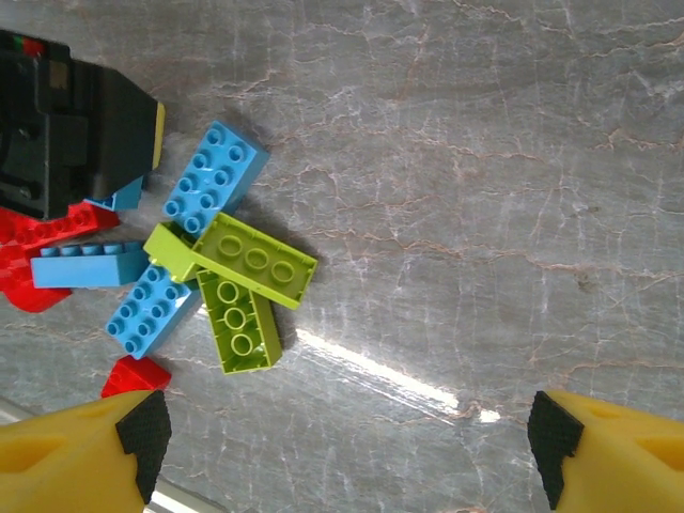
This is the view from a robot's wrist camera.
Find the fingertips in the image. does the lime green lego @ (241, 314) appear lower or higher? In the image, the lime green lego @ (241, 314) appears higher than the fingertips.
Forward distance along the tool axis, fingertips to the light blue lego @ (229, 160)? The light blue lego @ (229, 160): 16.4 cm.
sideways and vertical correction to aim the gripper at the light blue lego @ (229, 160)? Needs 6.6 cm to the left and 1.7 cm up to point at the light blue lego @ (229, 160).
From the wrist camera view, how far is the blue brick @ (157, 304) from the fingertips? About 19.7 cm.
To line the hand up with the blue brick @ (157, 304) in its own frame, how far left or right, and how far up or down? To center the blue brick @ (157, 304) on the tool axis, the gripper moves 11.5 cm to the left and 6.6 cm down.
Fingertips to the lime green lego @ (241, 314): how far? It measures 17.3 cm.
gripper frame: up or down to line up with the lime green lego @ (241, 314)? In the end effector's frame, the vertical direction toward the lime green lego @ (241, 314) is down.
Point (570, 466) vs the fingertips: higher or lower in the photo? In the photo, point (570, 466) appears lower than the fingertips.
